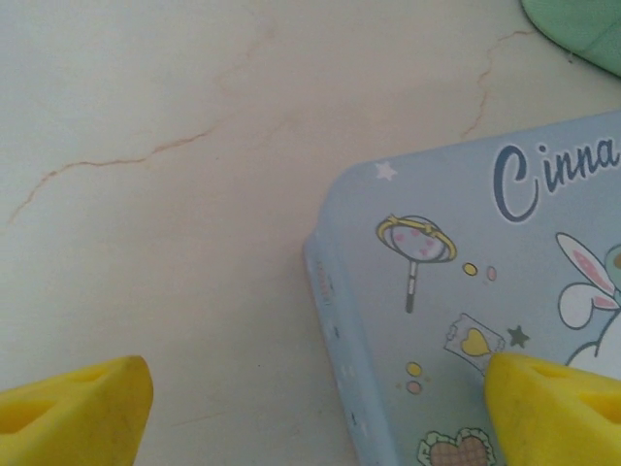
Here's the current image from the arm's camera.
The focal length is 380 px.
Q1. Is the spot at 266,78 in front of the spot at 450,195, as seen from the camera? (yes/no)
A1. No

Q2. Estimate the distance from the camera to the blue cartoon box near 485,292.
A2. Maybe 9.9 centimetres.

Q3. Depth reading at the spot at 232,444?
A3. Around 14.9 centimetres.

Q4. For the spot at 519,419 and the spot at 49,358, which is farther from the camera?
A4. The spot at 49,358 is deeper.

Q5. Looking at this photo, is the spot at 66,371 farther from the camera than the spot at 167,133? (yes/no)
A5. No

